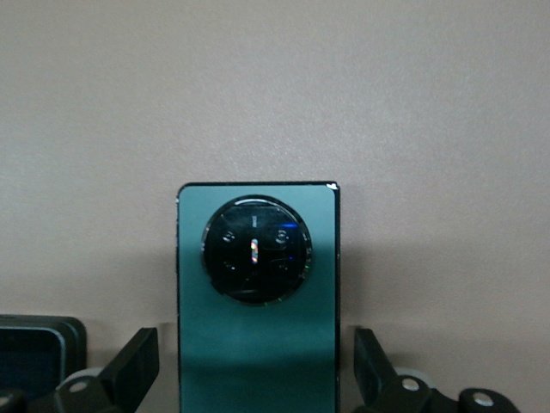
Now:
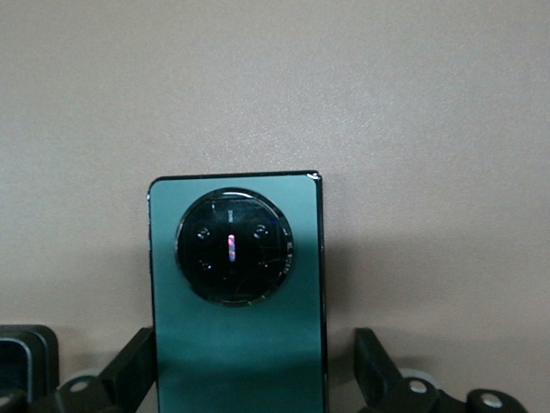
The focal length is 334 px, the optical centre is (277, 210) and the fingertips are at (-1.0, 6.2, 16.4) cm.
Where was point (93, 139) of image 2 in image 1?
[127, 144]
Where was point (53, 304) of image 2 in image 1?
[84, 298]
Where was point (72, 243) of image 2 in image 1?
[104, 241]
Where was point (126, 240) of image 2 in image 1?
[155, 240]
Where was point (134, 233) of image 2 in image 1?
[163, 234]
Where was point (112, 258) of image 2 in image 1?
[141, 257]
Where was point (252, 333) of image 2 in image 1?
[270, 331]
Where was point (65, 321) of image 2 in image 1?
[94, 314]
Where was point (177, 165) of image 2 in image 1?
[206, 172]
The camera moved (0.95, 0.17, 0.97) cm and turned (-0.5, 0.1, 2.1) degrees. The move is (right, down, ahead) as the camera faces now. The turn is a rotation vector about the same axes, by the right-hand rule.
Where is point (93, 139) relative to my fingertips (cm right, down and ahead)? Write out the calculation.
Same point in image 1: (127, 144)
Lens distortion: small
With the camera's turn undone = (127, 144) rotated by (0.5, -0.1, -2.1) degrees = (124, 146)
Shift in x = 124 - 93 = 31 px
Pixels from centre = 124 - 277 = -153 px
Depth = (focal length × move right - pixels from centre × move ahead) / shift = (334 × 0.95 - (-153) × 0.97) / 31 = (317.3 - (-148.41)) / 31 = 465.71 / 31 = 15.0 cm
Right of the camera = (x - centre x) × depth / focal length = (93 - 277) × 15.0 / 334 = -8.3 cm
Down from the camera = (y - centre y) × depth / focal length = (139 - 210) × 15.0 / 334 = -3.2 cm
Offset = (right, down, depth) - fingertips = (-8.3, -3.2, 15.0) - (-1.0, 6.2, 16.4) = (-7.3, -9.4, -1.4) cm
Would closing now pinch that exact spot? no
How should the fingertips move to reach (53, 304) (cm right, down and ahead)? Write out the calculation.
Same point in image 1: (84, 298)
Lens distortion: small
With the camera's turn undone = (84, 298) rotated by (0.5, -0.1, -2.1) degrees = (87, 302)
Shift in x = 87 - 53 = 34 px
Pixels from centre = 87 - 277 = -190 px
Depth = (focal length × move right - pixels from centre × move ahead) / shift = (334 × 0.95 - (-190) × 0.97) / 34 = (317.3 - (-184.3)) / 34 = 501.6 / 34 = 14.8 cm
Right of the camera ≈ -10.1 cm
Down from the camera ≈ 4.2 cm
Offset = (right, down, depth) - fingertips = (-10.1, 4.2, 14.8) - (-1.0, 6.2, 16.4) = (-9.1, -2.0, -1.6) cm
Would closing now pinch that exact spot? no
